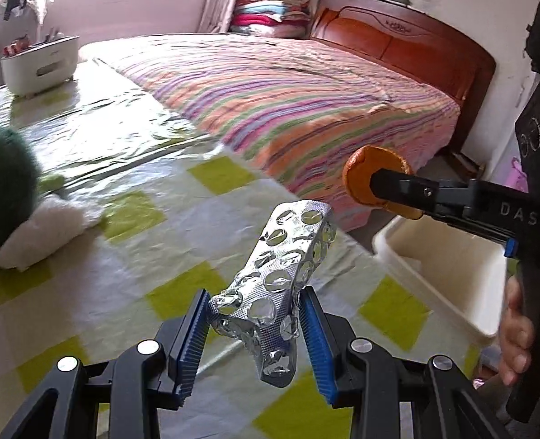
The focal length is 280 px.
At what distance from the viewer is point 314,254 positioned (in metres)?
0.133

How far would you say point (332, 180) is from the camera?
0.540 metres

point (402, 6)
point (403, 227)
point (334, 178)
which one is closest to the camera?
point (403, 227)

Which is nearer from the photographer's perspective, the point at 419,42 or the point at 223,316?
the point at 223,316

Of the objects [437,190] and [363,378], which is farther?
[437,190]

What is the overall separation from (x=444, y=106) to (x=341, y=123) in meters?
1.284

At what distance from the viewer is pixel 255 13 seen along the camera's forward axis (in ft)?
7.139

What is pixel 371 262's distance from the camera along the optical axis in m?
0.244

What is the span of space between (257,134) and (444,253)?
0.353m

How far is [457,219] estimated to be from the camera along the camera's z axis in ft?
0.413

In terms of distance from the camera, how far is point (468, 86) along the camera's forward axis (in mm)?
1490

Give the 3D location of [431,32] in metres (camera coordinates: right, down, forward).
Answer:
(1.299, -1.469, 1.542)

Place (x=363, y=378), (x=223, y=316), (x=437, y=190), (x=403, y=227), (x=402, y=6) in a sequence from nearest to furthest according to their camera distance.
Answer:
(x=363, y=378) → (x=223, y=316) → (x=437, y=190) → (x=403, y=227) → (x=402, y=6)

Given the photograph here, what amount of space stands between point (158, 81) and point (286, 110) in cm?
33.1

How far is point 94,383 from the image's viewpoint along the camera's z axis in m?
0.057

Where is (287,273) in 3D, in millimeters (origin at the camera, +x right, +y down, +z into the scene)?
(8, 23, 118)

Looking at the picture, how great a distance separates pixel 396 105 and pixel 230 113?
2.140 feet

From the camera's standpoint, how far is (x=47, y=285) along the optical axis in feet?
0.514

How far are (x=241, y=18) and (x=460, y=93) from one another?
216.8 cm

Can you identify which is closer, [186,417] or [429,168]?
[186,417]

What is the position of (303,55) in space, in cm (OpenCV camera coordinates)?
(18.5, -84.8, 125.0)

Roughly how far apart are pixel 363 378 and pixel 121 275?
181 mm

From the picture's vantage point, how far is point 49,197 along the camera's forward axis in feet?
0.570
